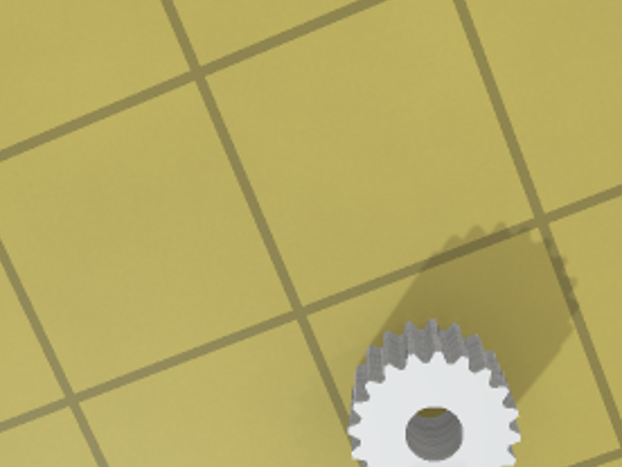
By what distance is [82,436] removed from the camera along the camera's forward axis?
0.541 feet

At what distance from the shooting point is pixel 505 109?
14.8 cm

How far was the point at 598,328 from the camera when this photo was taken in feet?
0.51

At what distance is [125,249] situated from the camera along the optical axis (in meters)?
0.16

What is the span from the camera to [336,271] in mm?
156

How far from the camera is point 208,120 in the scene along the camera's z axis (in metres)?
0.15

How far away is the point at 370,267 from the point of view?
0.15 m

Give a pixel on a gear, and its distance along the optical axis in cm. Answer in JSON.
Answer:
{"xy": [438, 441], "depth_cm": 14.9}
